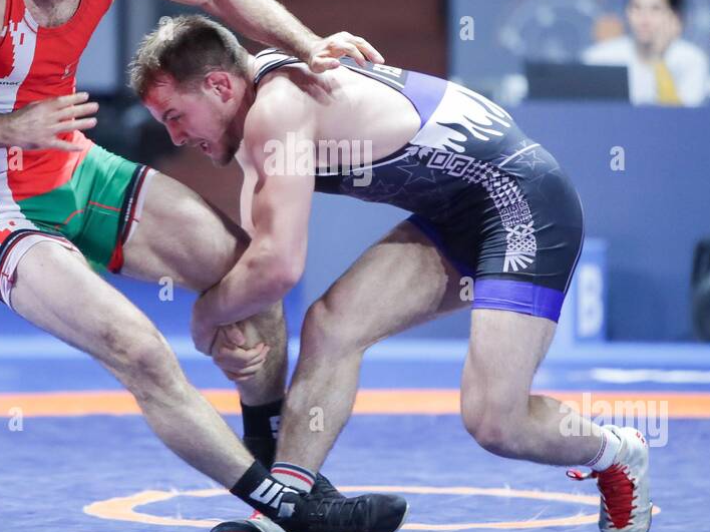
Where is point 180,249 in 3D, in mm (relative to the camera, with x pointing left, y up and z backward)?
(398, 36, -4264)

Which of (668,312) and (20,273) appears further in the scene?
(668,312)

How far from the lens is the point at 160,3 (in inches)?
406

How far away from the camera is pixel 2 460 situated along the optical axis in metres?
5.24

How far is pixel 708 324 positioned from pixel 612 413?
159 centimetres

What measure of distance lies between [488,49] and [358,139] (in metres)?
5.22

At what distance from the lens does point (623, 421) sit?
230 inches

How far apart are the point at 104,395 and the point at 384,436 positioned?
1.21 metres

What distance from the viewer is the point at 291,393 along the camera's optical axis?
421 centimetres

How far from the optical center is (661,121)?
7.48m

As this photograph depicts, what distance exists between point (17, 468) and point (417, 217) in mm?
1440

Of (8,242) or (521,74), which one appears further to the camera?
(521,74)

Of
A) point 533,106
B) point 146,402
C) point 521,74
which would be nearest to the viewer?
point 146,402

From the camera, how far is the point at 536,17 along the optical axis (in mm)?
9188

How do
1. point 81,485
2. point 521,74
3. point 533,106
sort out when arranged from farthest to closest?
point 521,74, point 533,106, point 81,485

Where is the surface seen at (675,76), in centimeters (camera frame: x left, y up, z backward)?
(-135, 80, -795)

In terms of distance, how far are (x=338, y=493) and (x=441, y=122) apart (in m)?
0.85

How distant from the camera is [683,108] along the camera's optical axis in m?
7.49

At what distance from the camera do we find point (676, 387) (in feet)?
21.5

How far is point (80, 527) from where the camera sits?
4338mm

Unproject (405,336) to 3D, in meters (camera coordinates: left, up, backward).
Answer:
(-0.21, -0.29, -7.76)

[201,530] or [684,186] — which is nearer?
[201,530]

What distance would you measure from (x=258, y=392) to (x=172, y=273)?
1.14 ft
